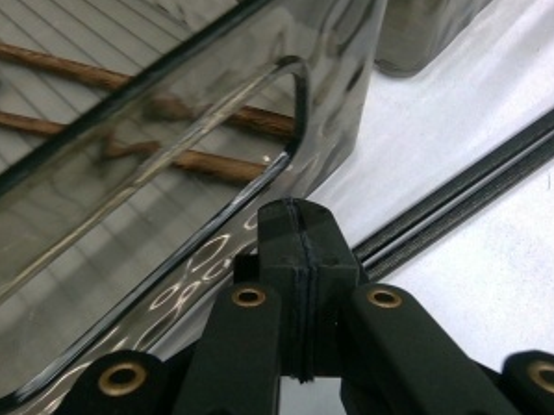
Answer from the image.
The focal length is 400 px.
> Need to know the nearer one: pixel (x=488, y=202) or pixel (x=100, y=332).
pixel (x=100, y=332)
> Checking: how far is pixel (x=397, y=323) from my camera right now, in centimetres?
~6.4 cm
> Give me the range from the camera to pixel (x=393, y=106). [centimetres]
~14.8 cm
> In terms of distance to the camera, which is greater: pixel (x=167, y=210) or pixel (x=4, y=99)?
pixel (x=4, y=99)
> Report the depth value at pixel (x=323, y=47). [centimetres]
~7.8 cm
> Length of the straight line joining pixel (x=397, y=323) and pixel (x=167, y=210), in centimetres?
~8.7 cm
